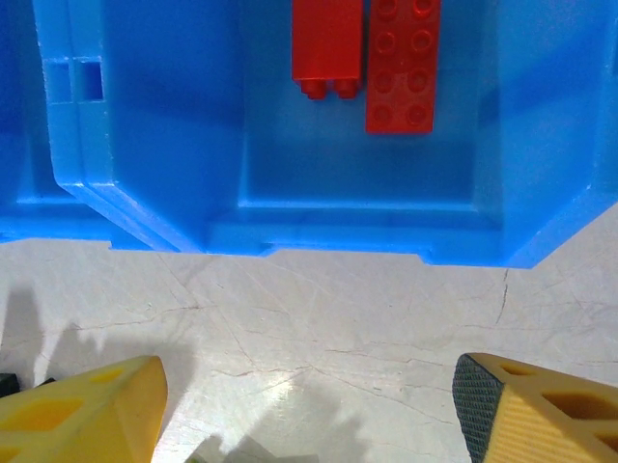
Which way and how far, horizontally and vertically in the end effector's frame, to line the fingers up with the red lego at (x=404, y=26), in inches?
1.7 inches to the right and 3.2 inches up
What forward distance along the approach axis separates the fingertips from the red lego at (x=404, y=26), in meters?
around 0.128 meters
